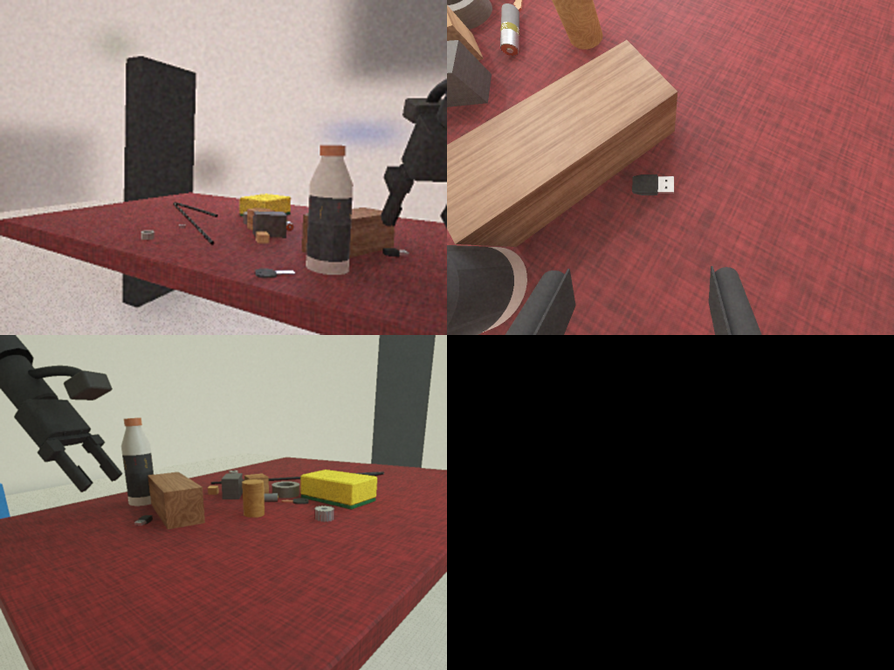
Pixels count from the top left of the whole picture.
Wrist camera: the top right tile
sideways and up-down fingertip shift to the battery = 0.128 m to the left and 0.132 m up
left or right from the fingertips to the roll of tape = left
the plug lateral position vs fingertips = 0.002 m to the right
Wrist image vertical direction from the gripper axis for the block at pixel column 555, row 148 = up
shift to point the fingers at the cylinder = 0.059 m to the left and 0.135 m up
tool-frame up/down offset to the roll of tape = 0.150 m up
